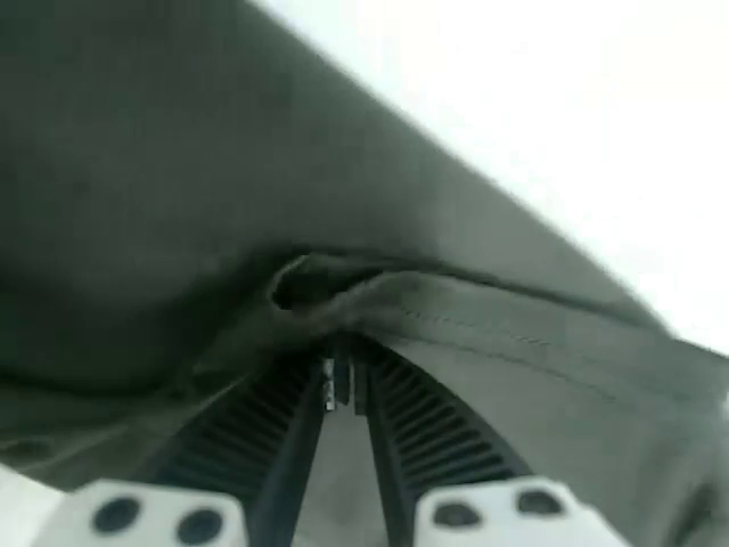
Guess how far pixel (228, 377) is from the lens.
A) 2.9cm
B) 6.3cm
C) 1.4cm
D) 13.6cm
D
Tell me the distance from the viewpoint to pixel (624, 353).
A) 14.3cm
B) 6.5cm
A
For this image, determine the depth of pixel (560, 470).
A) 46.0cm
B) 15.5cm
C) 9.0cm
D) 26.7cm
B
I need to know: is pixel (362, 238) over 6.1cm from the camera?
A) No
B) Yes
B
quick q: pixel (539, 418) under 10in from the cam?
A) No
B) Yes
B
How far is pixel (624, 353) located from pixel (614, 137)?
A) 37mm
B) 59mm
B
